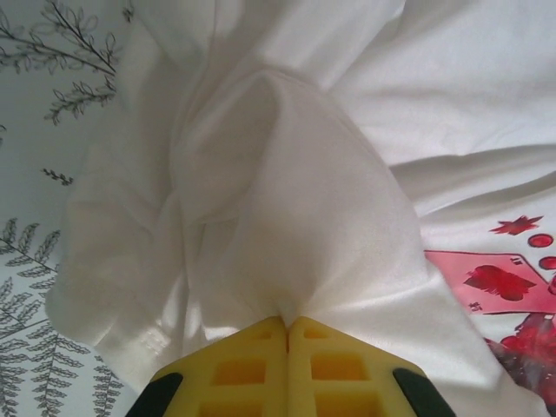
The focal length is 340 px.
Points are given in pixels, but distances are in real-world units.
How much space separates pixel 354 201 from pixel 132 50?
89 millimetres

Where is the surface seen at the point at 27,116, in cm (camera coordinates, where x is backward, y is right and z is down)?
(-11.1, -8.4, -3.1)

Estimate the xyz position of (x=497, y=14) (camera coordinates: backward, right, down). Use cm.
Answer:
(-11.8, 7.6, -6.9)

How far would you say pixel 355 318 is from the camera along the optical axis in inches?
4.69

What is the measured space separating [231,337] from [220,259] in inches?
1.40

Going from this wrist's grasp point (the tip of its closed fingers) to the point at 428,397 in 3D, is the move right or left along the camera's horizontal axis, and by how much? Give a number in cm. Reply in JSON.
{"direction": "right", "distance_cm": 2.3}

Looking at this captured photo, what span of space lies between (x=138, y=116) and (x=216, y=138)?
0.091ft

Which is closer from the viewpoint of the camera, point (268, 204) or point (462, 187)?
point (268, 204)

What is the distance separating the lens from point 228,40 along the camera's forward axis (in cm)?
11.2

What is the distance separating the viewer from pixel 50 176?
11.4 centimetres

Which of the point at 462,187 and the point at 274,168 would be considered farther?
the point at 462,187

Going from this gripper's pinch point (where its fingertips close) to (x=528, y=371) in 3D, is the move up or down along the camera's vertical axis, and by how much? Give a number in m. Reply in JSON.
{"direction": "down", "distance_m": 0.039}

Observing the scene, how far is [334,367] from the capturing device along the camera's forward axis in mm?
72

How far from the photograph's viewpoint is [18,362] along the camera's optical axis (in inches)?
4.81

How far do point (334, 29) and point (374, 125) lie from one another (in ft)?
0.115

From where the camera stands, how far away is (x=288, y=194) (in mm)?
108

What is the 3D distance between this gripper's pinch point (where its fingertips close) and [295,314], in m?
0.007

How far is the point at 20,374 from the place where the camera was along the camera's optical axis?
0.403 feet

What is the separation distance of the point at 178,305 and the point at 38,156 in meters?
0.069

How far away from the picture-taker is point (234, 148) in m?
0.113

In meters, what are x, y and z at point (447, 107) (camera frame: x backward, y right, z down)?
(-0.123, 0.061, -0.037)

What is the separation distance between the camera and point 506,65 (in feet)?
0.402

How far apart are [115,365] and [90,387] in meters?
0.021

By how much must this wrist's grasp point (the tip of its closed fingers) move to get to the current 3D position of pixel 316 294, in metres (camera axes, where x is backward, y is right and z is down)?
(-0.012, 0.009, -0.007)
